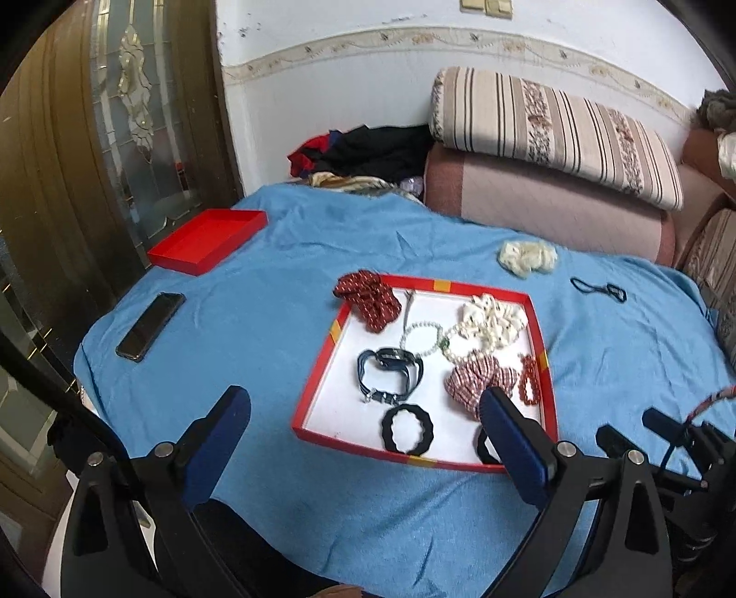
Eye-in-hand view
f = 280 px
Is the spot at pixel 213,226 nearer the camera than the spot at pixel 362,512, or is it the reverse?
the spot at pixel 362,512

Determine whether the spot at pixel 181,406 is located at a distance greater than 420 mm from the camera. Write 1 for yes and 0 for no.
0

Q: distance between the spot at pixel 213,226 and the spot at pixel 519,529? Roughly is fine.
about 861 mm

Tell me the distance from the viewpoint to the spot at pixel 392,323. Roughly is fine.
about 377 mm

Determine whether the spot at pixel 416,218 is positioned farther from the camera than the spot at pixel 351,480. Write 1 for yes and 0 for no.
1

Compute the depth of the spot at pixel 519,529 in camera coordinates. Roughly is fine.
about 172 mm

